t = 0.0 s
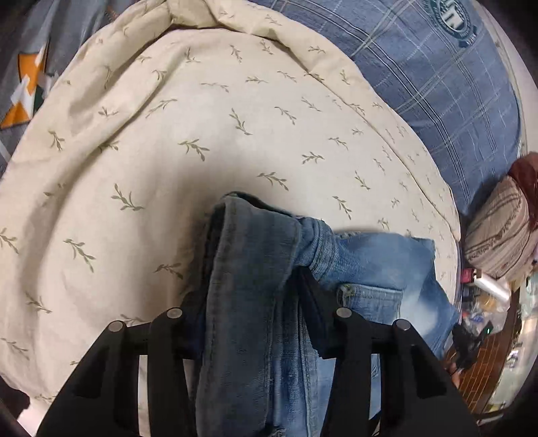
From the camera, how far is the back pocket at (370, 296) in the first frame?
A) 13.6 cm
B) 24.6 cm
A
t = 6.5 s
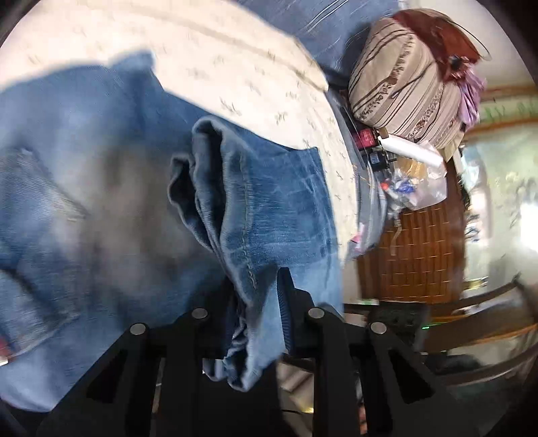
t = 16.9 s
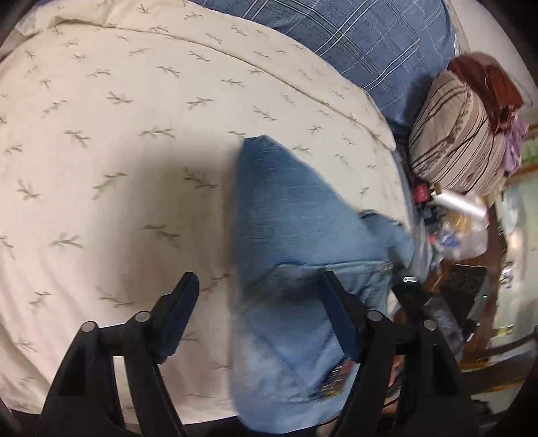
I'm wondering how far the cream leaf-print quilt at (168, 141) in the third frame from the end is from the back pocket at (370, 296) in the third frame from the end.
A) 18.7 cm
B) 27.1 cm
A
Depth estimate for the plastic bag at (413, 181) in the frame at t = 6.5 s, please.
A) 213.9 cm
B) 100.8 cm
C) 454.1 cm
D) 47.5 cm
D
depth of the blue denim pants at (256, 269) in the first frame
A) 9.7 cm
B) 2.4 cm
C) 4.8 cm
A
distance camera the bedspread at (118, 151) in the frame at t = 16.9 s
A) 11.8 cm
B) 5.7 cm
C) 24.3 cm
A
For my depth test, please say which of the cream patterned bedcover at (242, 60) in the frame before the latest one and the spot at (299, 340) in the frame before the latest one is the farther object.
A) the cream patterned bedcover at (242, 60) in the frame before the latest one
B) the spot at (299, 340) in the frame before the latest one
A
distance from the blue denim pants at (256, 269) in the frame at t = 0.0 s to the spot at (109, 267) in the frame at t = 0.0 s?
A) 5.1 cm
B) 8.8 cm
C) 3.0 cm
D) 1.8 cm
B
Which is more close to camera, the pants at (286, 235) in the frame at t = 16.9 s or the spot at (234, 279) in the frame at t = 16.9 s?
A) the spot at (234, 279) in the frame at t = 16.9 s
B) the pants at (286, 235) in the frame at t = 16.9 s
B
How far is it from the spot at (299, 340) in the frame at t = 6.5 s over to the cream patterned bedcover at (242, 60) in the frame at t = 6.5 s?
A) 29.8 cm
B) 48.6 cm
A
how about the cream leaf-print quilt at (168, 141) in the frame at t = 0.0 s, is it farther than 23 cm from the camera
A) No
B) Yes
A
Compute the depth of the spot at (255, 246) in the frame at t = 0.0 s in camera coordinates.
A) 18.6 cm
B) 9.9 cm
B
